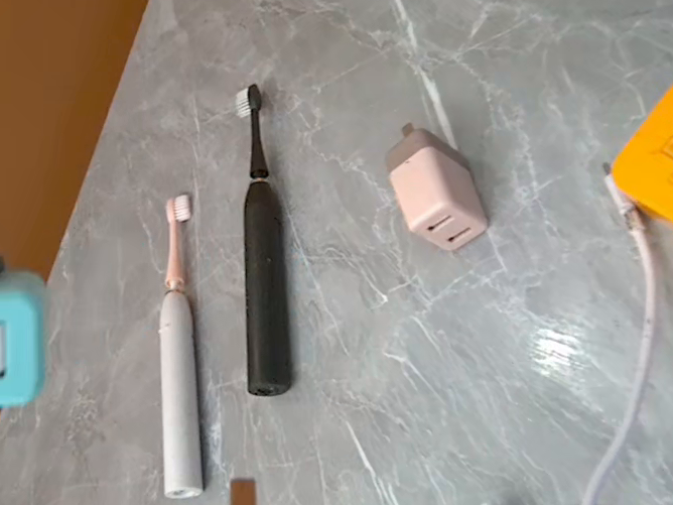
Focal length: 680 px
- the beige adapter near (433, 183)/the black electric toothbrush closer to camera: The beige adapter.
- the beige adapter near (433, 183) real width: 1.5 inches.
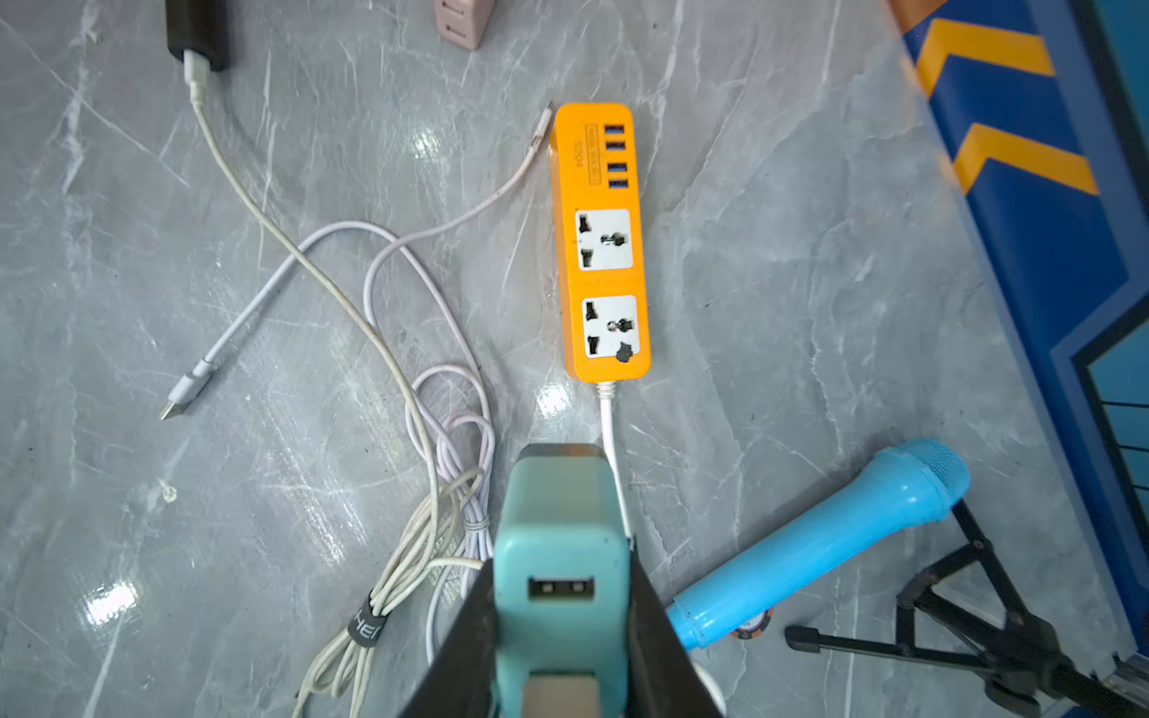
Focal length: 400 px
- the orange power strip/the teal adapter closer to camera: The teal adapter.
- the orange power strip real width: 2.1 inches.
